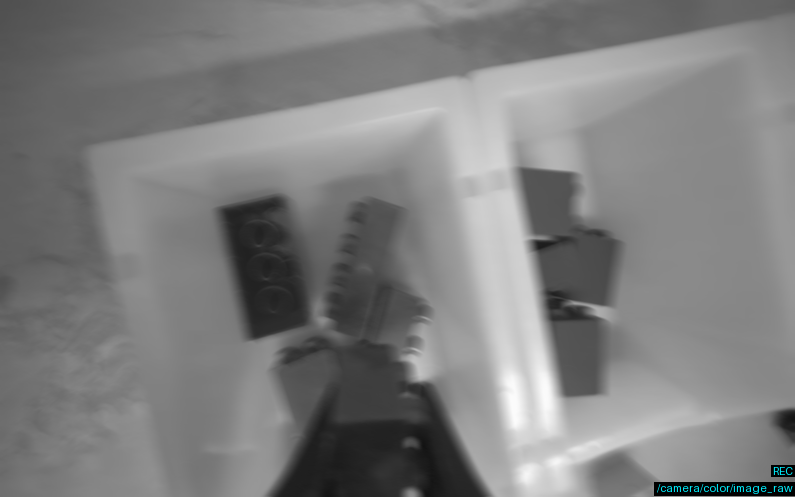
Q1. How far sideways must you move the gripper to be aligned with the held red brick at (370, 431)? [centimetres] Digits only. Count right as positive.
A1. -0.3

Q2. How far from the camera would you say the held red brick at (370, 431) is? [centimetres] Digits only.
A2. 6.6

